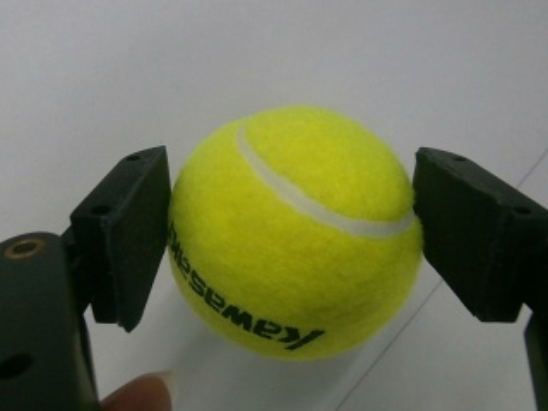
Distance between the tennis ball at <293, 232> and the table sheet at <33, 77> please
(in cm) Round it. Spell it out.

sixteen centimetres

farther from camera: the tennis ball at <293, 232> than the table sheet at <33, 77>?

no

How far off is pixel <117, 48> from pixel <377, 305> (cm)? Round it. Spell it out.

sixteen centimetres

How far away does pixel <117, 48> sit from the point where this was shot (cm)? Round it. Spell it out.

seventeen centimetres

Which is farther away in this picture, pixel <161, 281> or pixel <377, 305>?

pixel <161, 281>

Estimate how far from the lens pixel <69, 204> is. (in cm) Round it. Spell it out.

fifteen centimetres

